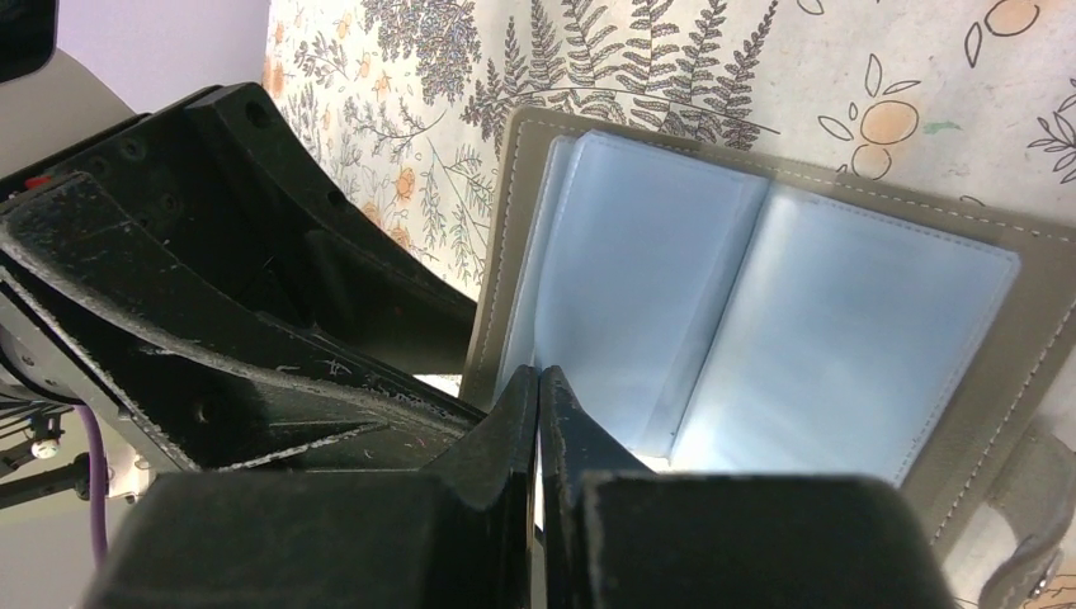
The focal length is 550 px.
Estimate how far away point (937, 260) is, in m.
0.12
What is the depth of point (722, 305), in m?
0.14
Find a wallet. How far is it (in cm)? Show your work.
Pixel: (797, 320)
Edge pixels: (484, 287), (1032, 417)
Apparent span = √((1032 - 484)² + (417 - 287)²) = 563 px
Real span ≈ 12.9 cm
Distance from the camera = focal length × real span / apparent span = 550 × 12.9 / 563 = 12.6 cm
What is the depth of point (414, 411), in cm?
13.9
